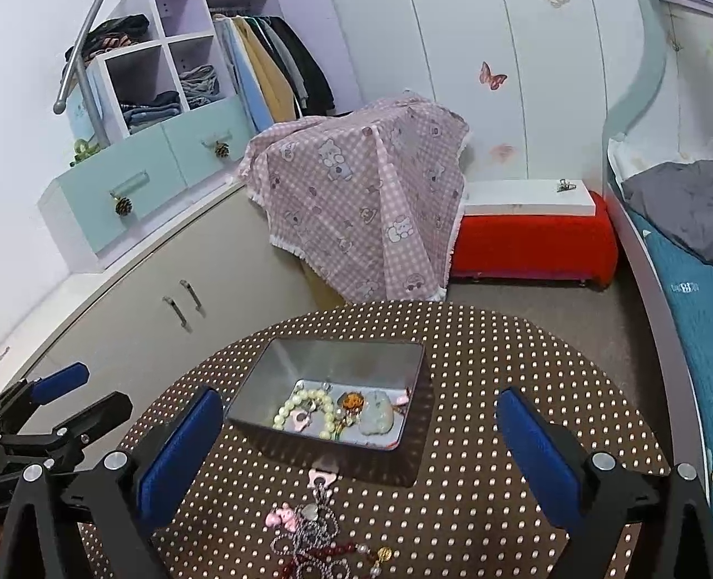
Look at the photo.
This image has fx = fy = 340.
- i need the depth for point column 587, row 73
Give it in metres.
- 0.976 m
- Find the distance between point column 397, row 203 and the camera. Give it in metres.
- 0.906 m
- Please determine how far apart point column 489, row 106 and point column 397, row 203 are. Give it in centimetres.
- 82.5 cm
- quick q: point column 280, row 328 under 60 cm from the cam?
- Yes
